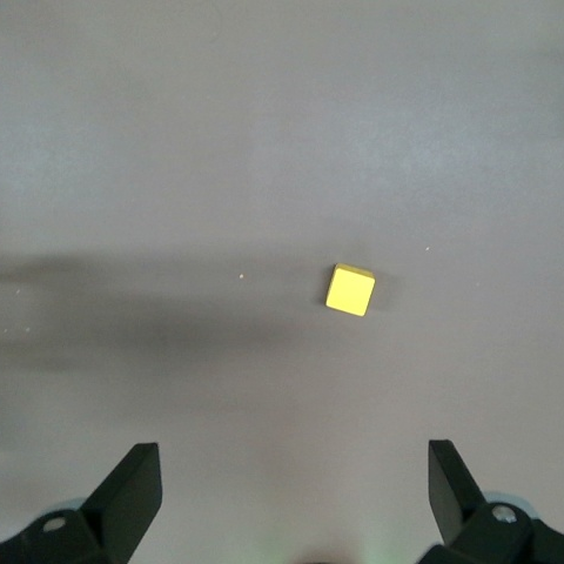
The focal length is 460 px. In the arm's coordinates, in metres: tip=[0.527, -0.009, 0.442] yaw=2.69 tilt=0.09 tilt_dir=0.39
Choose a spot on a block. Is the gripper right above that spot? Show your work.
Block: at (350, 289)
Spot straight below the gripper: (333, 268)
Offset right in the picture ≈ 0.023 m
Offset up in the picture ≈ -0.019 m
Picture right, in the arm's axes = (cos(yaw), sin(yaw)) = (cos(2.69), sin(2.69)) = (-0.900, 0.436)
Picture up, in the arm's axes = (-sin(yaw), cos(yaw)) = (-0.436, -0.900)
Move = offset right × picture right + offset up × picture up = 0.023 × (-0.900, 0.436) + (-0.019) × (-0.436, -0.900) = (-0.012, 0.027) m
Goal = tip + move = (0.527, -0.009) + (-0.012, 0.027) = (0.515, 0.018) m
Length of the move = √((-0.012)² + 0.027²) = 0.030 m
Lined up (within 0.02 m)? 0.030 ≥ 0.02, so no
